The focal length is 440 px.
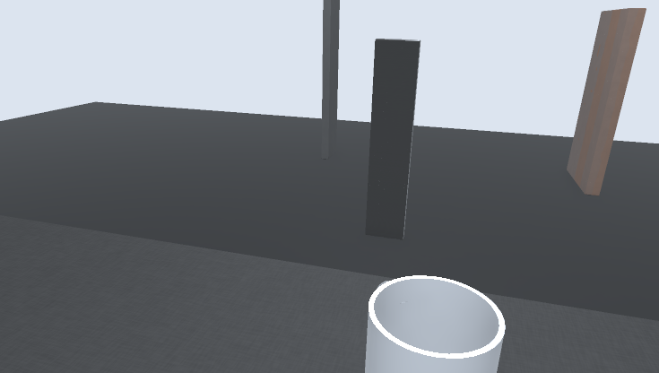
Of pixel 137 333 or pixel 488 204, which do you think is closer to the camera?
pixel 137 333

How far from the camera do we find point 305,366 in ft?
1.132

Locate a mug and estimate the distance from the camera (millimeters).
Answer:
[437, 329], 284 millimeters

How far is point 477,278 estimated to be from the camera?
185.4 centimetres

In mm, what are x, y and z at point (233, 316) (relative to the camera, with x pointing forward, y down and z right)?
(402, 120, -89)

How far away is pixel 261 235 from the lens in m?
2.202

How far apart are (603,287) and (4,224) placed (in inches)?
79.69

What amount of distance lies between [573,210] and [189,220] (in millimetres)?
2206

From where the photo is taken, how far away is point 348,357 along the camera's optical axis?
0.355 metres

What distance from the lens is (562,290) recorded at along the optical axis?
5.821 feet

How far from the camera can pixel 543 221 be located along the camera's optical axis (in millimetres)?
2411

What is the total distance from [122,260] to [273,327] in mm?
217

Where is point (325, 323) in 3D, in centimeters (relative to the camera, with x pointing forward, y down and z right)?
(39.6, 12.4, -0.3)

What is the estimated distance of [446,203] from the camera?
2.633 meters

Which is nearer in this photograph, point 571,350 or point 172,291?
point 571,350

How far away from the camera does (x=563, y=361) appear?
35.4 cm

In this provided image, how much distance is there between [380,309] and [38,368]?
27.6 centimetres

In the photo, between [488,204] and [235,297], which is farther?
[488,204]
